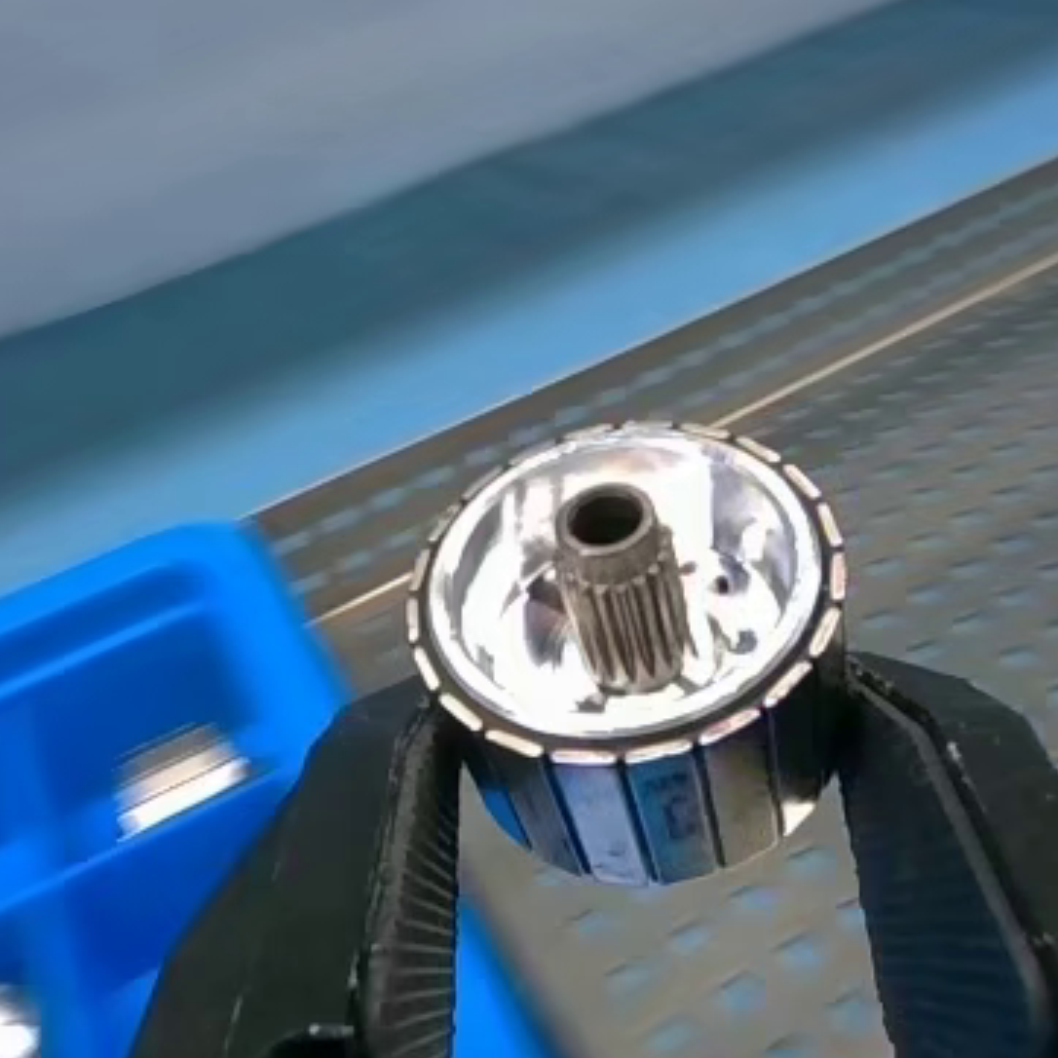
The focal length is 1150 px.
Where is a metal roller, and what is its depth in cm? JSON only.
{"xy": [626, 606], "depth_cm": 8.8}
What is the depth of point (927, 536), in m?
0.321
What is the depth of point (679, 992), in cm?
23.2
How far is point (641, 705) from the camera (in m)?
0.088
